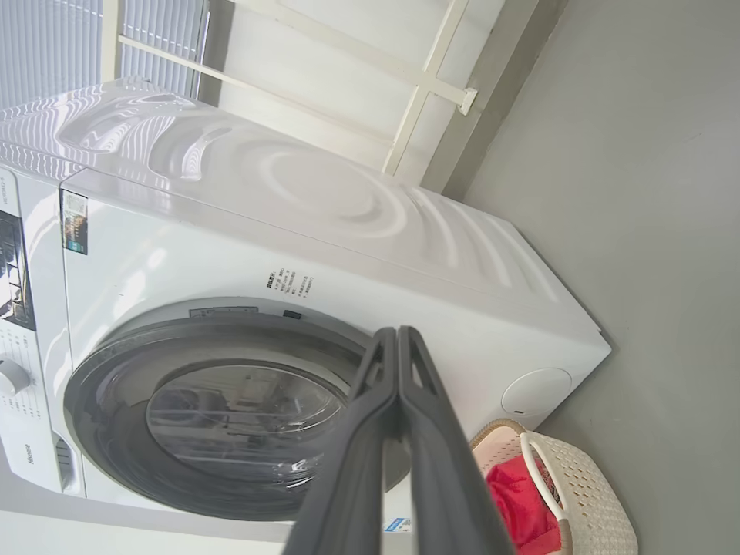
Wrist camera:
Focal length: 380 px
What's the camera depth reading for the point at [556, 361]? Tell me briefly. It's roughly 50.6 cm from the lens.
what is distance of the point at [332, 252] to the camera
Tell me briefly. It's 46.5 cm away.
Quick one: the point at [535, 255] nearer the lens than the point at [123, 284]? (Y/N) N
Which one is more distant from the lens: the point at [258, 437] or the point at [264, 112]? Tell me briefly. The point at [264, 112], by depth.
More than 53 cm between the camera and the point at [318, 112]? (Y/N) Y
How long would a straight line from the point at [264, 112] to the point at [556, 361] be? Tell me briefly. Approximately 120.2 cm.
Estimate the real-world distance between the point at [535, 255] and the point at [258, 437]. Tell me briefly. 62.8 cm or so.
